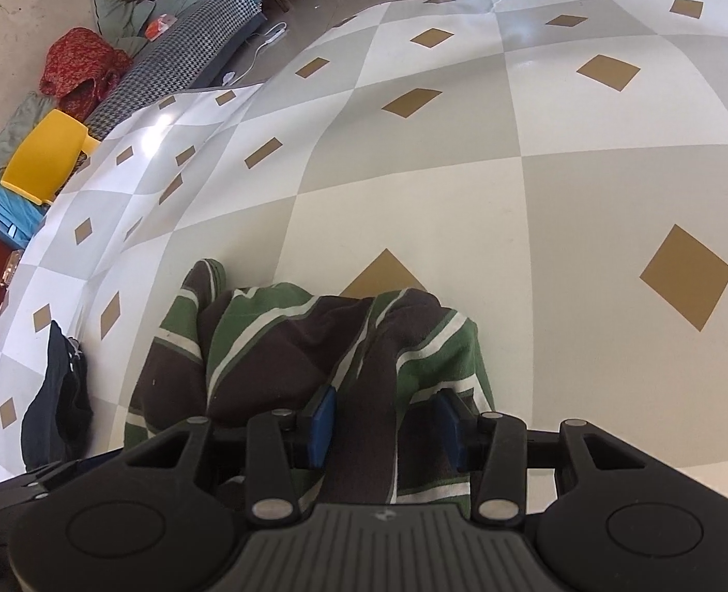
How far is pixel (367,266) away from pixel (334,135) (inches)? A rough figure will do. 6
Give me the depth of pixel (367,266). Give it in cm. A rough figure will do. 24
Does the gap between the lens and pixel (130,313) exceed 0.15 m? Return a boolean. true
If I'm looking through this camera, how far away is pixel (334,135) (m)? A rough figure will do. 0.33
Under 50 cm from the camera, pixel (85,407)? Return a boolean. true
